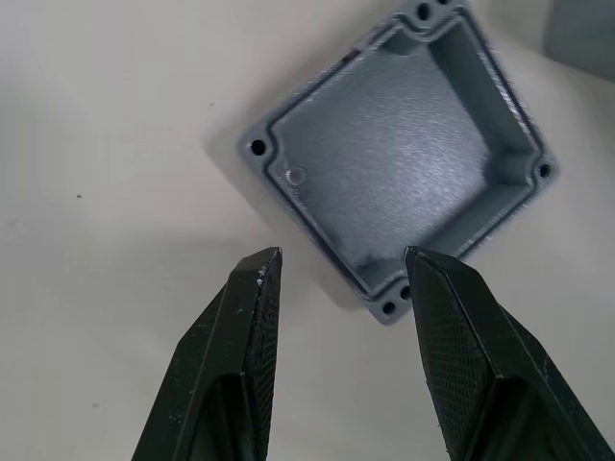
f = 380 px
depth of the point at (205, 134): 11 cm
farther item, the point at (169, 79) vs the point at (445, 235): The point at (445, 235)
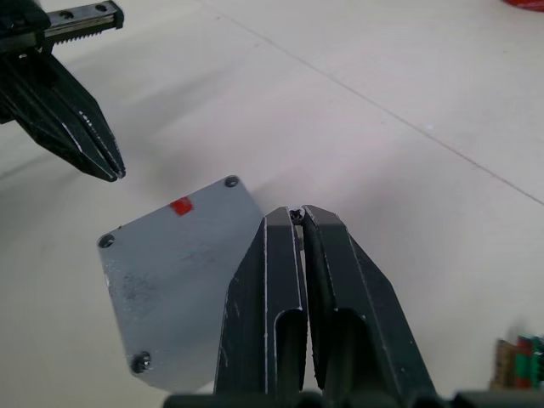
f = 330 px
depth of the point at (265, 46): 38 cm
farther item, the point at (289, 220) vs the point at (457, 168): The point at (457, 168)
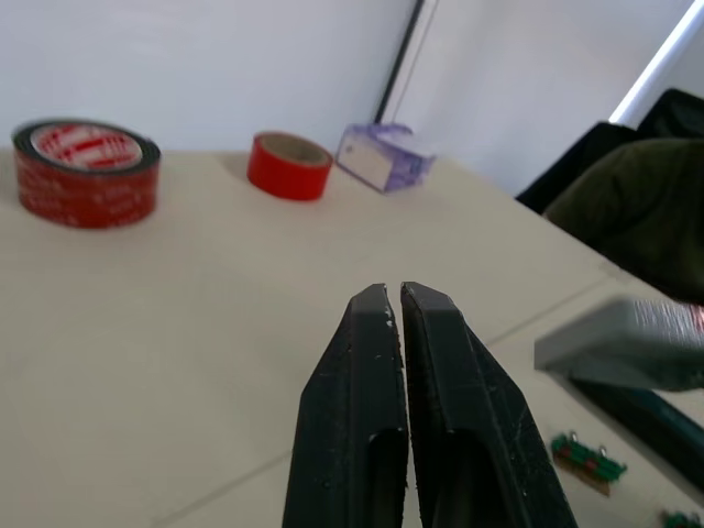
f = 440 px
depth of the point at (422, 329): 7 cm
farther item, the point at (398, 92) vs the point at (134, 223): The point at (398, 92)
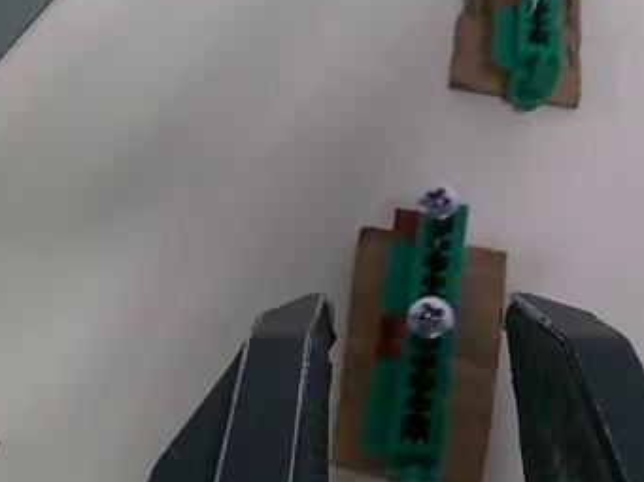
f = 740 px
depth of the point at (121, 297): 14 cm
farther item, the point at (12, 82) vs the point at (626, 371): The point at (12, 82)
